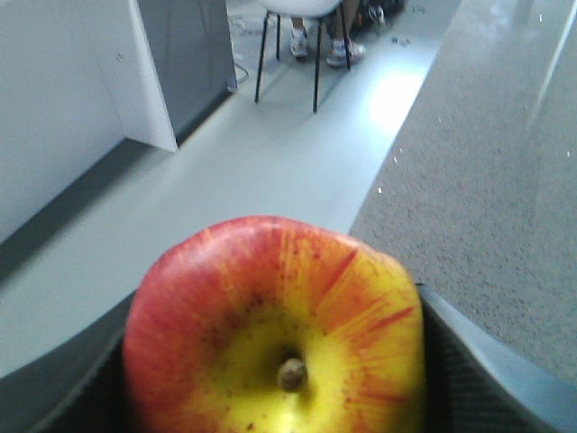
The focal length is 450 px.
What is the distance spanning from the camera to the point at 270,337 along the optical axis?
0.09m

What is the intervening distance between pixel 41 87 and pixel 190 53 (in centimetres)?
67.6

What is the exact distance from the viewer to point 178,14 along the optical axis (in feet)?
6.52

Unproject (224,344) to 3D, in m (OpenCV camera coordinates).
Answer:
(-0.012, 0.028, 0.088)

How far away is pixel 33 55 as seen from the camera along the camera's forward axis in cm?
174.2

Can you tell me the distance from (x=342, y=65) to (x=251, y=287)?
111.86 inches

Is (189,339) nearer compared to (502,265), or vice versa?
(189,339)

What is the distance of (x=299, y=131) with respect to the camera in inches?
90.73

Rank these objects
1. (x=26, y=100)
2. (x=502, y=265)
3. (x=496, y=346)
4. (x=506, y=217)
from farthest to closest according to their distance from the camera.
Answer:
(x=26, y=100) → (x=506, y=217) → (x=502, y=265) → (x=496, y=346)

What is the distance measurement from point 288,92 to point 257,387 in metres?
2.58

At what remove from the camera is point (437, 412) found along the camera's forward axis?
89 mm

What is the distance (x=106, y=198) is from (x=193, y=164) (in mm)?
415

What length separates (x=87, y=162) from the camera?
7.043 feet

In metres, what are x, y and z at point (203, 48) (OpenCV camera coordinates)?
(-0.417, -0.768, 2.231)

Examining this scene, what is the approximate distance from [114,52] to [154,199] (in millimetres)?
661

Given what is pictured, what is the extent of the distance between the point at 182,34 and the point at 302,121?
0.73 metres

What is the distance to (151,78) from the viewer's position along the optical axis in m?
1.96

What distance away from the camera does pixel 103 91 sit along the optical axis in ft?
6.94

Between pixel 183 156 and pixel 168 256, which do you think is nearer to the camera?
pixel 168 256

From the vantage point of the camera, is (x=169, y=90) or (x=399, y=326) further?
(x=169, y=90)

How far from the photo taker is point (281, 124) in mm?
2357

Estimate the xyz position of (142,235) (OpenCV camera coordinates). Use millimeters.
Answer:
(-589, 139, 1826)

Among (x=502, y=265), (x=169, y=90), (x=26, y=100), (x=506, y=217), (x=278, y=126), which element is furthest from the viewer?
(x=278, y=126)
